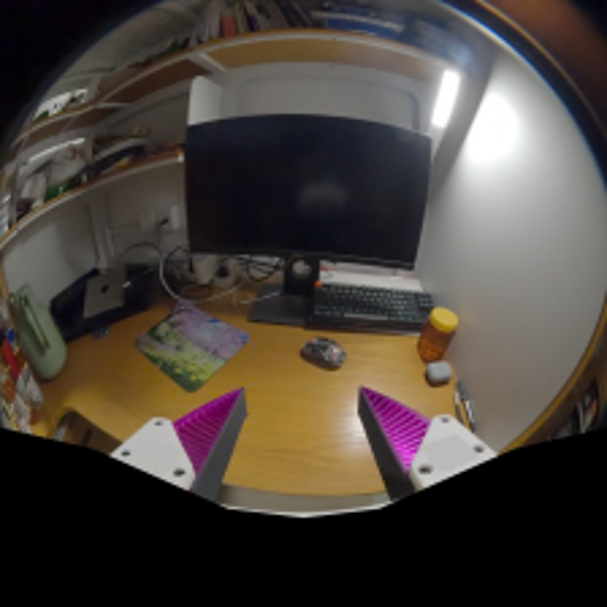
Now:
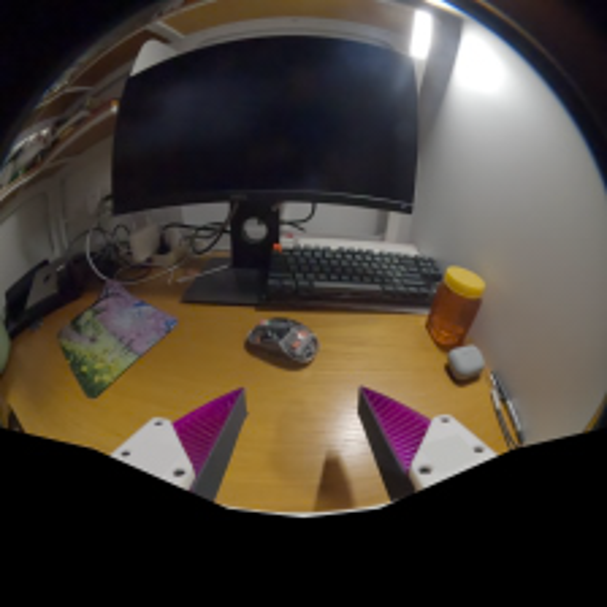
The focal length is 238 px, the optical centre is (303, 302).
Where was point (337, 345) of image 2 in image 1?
[357, 356]
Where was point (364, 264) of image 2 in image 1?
[378, 299]
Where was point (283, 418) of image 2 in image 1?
[326, 398]
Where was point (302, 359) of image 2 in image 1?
[336, 364]
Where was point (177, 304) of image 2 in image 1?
[245, 322]
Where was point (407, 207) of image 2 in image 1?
[410, 266]
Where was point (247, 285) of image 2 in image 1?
[296, 310]
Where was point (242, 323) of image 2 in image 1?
[296, 339]
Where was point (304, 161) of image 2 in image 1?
[343, 234]
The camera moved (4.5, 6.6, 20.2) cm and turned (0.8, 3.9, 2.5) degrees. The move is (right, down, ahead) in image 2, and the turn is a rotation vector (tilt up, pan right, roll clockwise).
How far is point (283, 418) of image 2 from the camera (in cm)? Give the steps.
In image 1: (326, 398)
Lens distortion: too large to triangulate
Estimated depth ≈ 23.9 cm
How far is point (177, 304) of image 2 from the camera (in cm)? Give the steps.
In image 1: (245, 322)
Lens distortion: too large to triangulate
Estimated depth ≈ 40.4 cm
